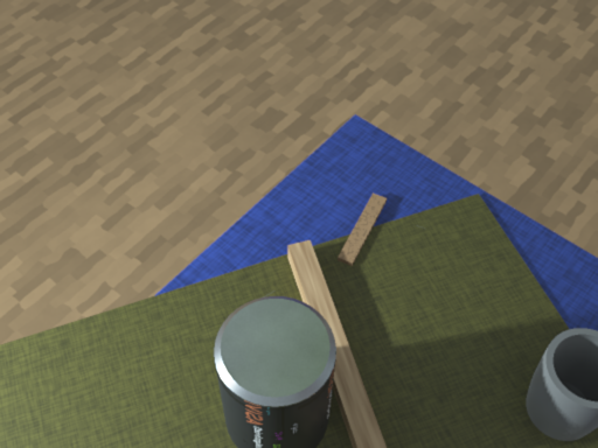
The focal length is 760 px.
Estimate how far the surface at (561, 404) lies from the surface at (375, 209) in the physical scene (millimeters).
229 mm
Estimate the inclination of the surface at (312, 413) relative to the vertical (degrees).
0 deg
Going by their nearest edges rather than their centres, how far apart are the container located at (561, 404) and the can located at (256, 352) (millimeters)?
140 mm
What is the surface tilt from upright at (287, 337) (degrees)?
90 deg
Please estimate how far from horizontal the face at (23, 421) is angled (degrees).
0 deg
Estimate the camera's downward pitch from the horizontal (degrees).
54 deg
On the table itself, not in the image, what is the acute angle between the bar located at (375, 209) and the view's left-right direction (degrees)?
64 deg
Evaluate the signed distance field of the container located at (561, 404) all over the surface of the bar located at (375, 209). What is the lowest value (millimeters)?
164 mm
